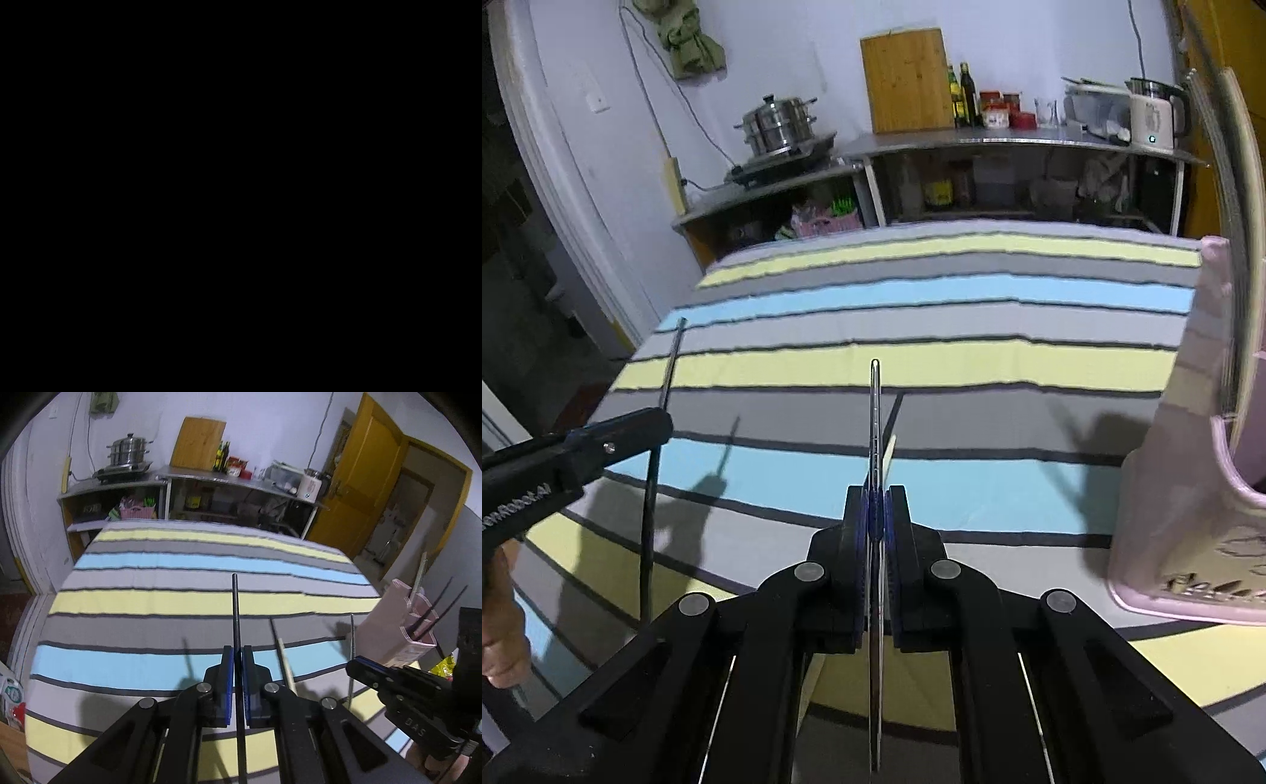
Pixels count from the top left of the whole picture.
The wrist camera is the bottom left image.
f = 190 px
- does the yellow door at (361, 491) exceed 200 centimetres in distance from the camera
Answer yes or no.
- No
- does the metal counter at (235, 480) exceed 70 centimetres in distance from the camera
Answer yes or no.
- Yes
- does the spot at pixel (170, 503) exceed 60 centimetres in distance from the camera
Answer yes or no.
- Yes
